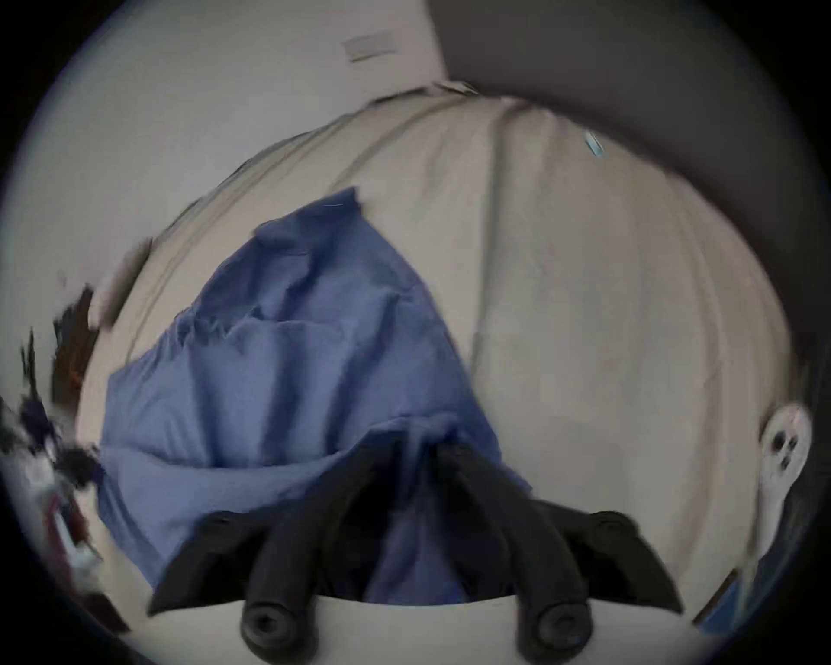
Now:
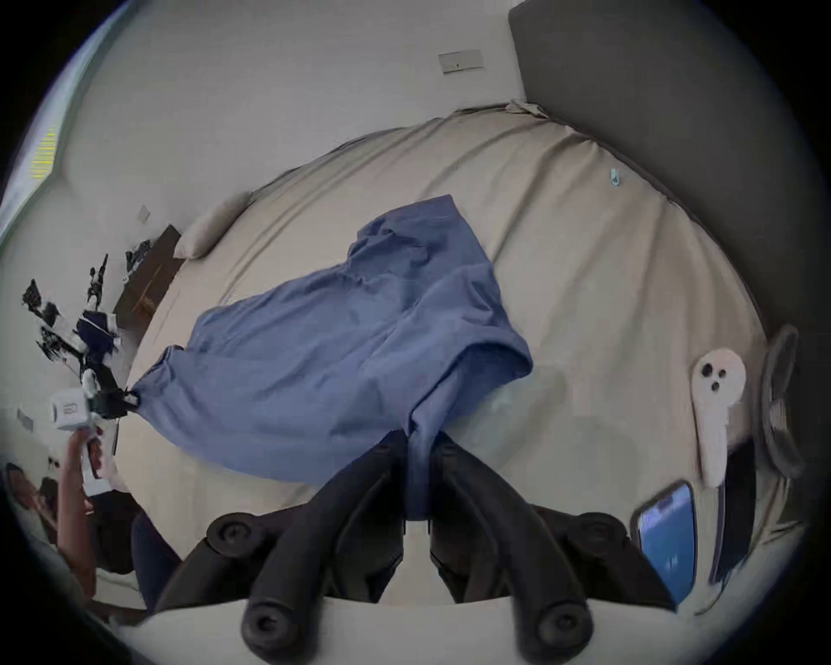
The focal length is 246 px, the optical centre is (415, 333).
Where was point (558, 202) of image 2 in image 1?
[541, 185]
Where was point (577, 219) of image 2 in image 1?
[582, 210]
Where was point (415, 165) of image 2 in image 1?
[313, 167]
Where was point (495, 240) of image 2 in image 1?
[451, 273]
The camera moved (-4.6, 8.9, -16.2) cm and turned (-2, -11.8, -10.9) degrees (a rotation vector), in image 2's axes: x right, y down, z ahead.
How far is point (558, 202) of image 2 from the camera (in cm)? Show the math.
Same point in image 1: (541, 185)
Lens distortion: too large to triangulate
Depth by eye ≈ 31.6 cm
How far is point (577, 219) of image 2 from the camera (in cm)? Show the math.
Same point in image 1: (582, 210)
Lens distortion: too large to triangulate
Depth by eye ≈ 28.8 cm
